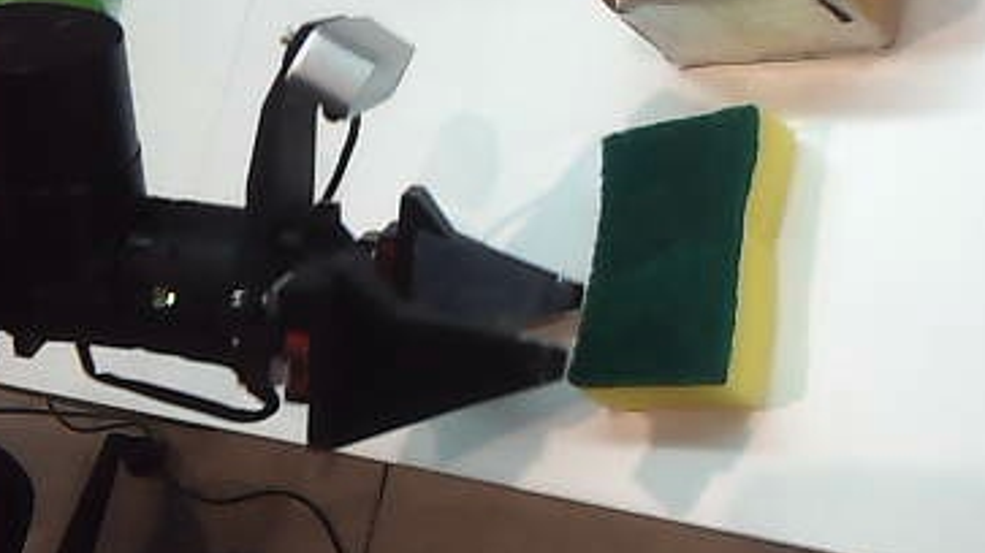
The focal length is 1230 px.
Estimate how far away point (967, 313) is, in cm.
38.9
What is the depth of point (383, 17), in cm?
65.2
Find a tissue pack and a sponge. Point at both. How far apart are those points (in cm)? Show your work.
Tissue pack: at (761, 6), depth ~ 42.7 cm
Sponge: at (674, 332), depth ~ 42.6 cm
Gap in the image plane ~ 11.6 cm
Depth gap = 42.7 - 42.6 = 0.1 cm
Total distance = sqrt(gap in the image plane**2 + depth gap**2) = sqrt(11.6**2 + 0.1**2) = 11.6 cm
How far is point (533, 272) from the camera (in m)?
0.474
